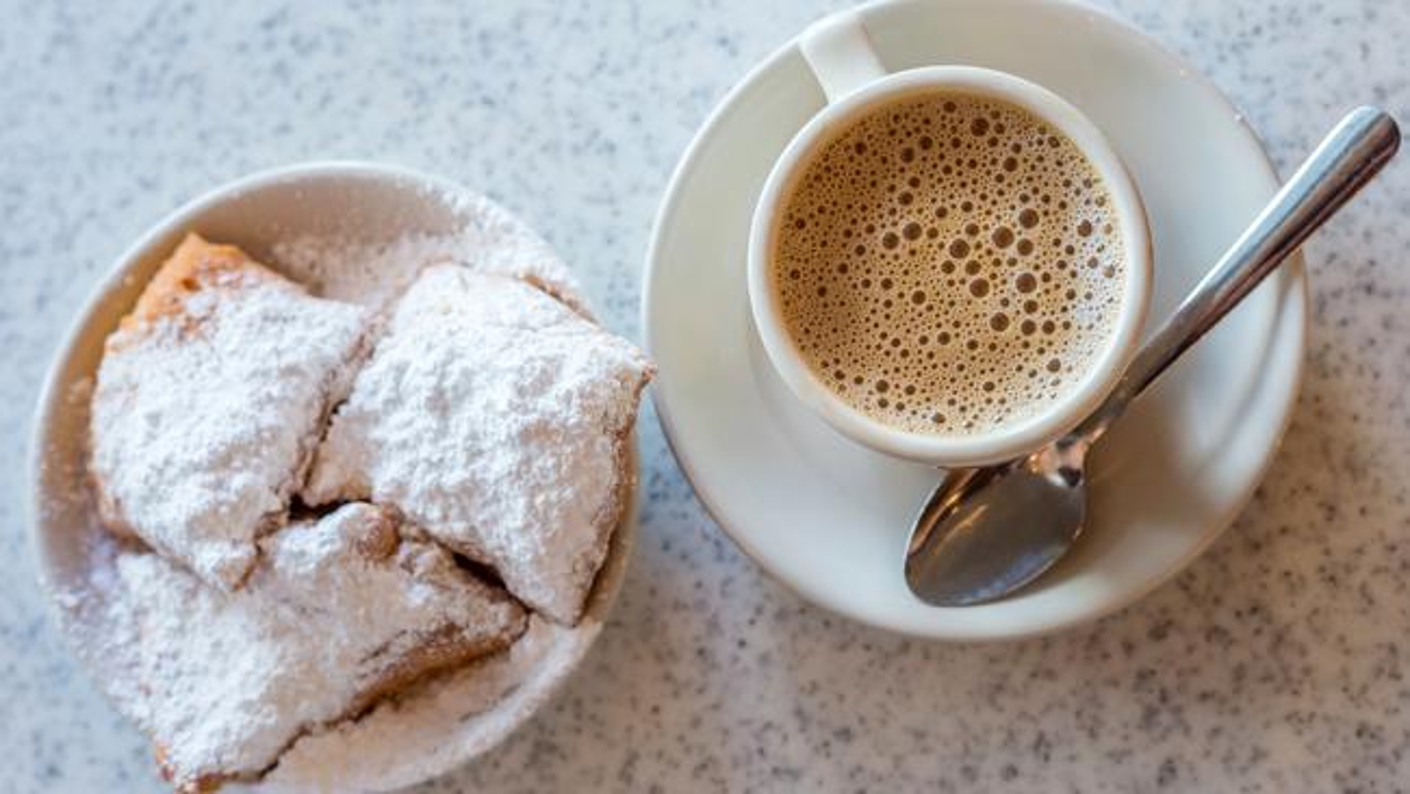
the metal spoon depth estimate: 551 millimeters
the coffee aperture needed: 76 millimeters
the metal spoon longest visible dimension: 152 millimeters
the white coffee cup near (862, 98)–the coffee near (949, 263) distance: 41 millimeters
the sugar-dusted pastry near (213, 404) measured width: 68 millimeters
